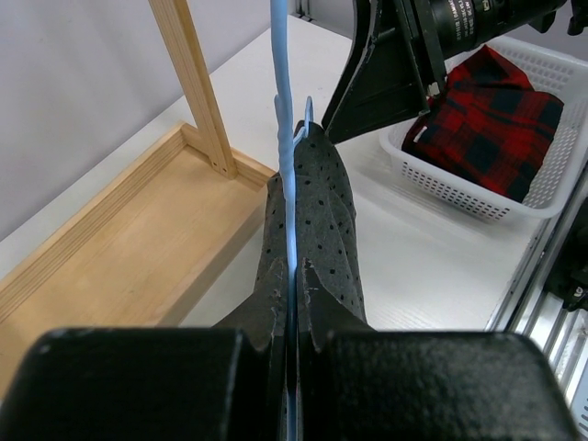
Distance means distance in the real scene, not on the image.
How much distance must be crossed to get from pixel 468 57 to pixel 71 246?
77.9 cm

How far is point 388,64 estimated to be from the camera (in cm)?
27.1

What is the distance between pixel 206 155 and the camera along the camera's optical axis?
66.6 centimetres

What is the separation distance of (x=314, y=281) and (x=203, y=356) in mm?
82

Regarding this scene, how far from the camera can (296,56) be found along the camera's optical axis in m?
0.808

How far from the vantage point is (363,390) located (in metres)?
0.030

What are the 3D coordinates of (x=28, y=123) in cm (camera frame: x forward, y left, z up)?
(55.2, 41.4, 14.6)

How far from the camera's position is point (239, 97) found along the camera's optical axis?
74.8 centimetres

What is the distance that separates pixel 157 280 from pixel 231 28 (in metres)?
0.568

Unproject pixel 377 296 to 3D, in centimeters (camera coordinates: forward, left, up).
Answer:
(52.4, -12.3, -11.6)

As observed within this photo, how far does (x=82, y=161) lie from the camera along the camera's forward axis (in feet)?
2.165

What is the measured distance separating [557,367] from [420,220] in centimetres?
27.1

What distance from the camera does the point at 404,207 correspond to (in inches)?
23.45

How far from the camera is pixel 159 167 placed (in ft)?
2.123

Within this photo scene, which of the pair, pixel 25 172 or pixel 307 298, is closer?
pixel 307 298

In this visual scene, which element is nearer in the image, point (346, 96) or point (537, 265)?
point (346, 96)
